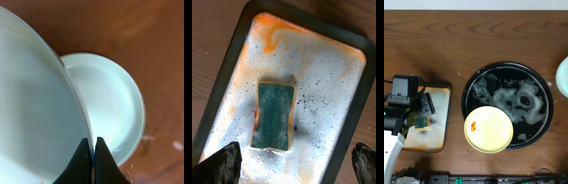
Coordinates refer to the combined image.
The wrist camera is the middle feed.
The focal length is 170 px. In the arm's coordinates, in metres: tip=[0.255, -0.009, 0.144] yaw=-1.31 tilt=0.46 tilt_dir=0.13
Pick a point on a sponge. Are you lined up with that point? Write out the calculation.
Sponge: pixel (273, 115)
Going straight down, the gripper lands at: (289, 118)
Error right in the picture: about -0.021 m
Error up in the picture: about 0.003 m
Picture right, in the arm's axes = (cos(yaw), sin(yaw)) = (cos(-1.31), sin(-1.31)) = (0.258, -0.966)
Picture up, in the arm's axes = (-sin(yaw), cos(yaw)) = (0.966, 0.258)
Move = error right * picture right + error up * picture up = -0.021 * (0.258, -0.966) + 0.003 * (0.966, 0.258) = (-0.003, 0.021) m
Target = tip + move = (0.255, -0.009) + (-0.003, 0.021) = (0.252, 0.012) m
Distance to move = sqrt((-0.003)^2 + 0.021^2) = 0.021 m
Lined up (within 0.02 m)? 0.021 >= 0.02, so no
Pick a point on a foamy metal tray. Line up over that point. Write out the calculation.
Foamy metal tray: pixel (331, 81)
Going straight down, the gripper lands at: (289, 118)
Error right in the picture: about 0.062 m
Error up in the picture: about 0.050 m
Picture right, in the arm's axes = (cos(yaw), sin(yaw)) = (cos(-1.31), sin(-1.31)) = (0.258, -0.966)
Picture up, in the arm's axes = (-sin(yaw), cos(yaw)) = (0.966, 0.258)
Move = error right * picture right + error up * picture up = 0.062 * (0.258, -0.966) + 0.050 * (0.966, 0.258) = (0.064, -0.047) m
Target = tip + move = (0.255, -0.009) + (0.064, -0.047) = (0.319, -0.056) m
Distance to move = sqrt(0.064^2 + (-0.047)^2) = 0.079 m
Already lined up (within 0.02 m)? 0.079 >= 0.02, so no
